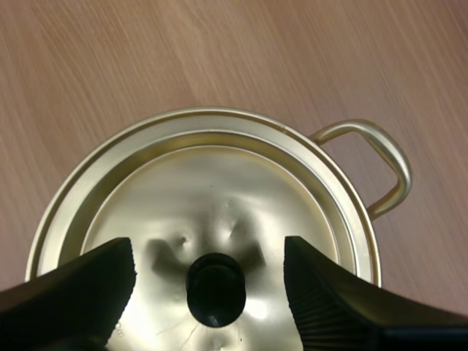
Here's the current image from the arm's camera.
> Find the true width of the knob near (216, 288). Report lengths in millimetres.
The knob near (216, 288): about 24 mm.
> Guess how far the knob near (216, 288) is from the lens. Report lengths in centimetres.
Around 11.4 cm.
